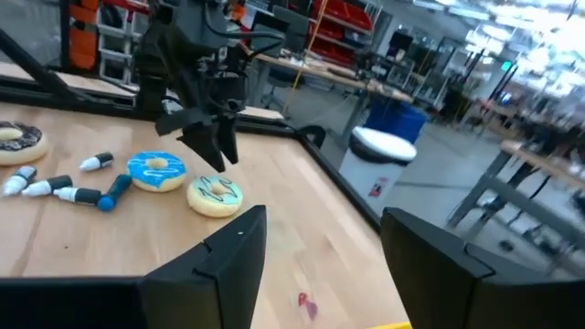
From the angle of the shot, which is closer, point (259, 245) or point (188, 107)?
point (259, 245)

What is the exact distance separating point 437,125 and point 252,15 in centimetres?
459.0

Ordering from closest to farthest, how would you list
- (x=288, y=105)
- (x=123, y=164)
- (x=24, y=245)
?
(x=24, y=245)
(x=123, y=164)
(x=288, y=105)

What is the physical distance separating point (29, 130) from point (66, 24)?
2.38 meters

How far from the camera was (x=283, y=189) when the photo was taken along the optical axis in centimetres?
57.2

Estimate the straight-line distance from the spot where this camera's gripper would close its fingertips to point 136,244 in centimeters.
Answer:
32.3

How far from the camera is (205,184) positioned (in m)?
0.45

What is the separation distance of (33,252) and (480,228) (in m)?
3.19

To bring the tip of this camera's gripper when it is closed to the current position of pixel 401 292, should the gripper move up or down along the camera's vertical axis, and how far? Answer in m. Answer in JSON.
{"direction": "down", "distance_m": 0.020}

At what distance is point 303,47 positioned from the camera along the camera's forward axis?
8.886ft

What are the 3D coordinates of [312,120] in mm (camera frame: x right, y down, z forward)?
(227, -590, 3766)

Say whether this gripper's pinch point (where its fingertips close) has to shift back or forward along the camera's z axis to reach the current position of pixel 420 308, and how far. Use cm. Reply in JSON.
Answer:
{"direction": "back", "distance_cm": 3.0}

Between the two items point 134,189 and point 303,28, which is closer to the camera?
point 134,189

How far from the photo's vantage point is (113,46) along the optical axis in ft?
6.31

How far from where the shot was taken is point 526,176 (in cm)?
255.4

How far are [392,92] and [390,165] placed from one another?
51.65 inches

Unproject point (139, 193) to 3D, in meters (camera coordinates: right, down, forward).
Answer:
(-0.225, 0.039, 0.426)

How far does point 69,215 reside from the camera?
35.3 centimetres

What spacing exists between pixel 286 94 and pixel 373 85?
3.987 feet

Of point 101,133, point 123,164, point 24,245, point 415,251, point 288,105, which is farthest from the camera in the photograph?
point 288,105

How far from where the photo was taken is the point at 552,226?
2.13m

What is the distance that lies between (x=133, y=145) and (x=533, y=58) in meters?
5.96

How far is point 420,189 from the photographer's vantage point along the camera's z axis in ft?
10.03

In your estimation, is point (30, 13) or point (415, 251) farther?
point (30, 13)

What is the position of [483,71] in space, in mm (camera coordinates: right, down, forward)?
(3235, -1626, 5016)

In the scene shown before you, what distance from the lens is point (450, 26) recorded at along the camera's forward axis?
16.221ft

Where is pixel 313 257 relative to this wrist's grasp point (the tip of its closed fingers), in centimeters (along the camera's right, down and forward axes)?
(1.9, 11.6, 33.0)
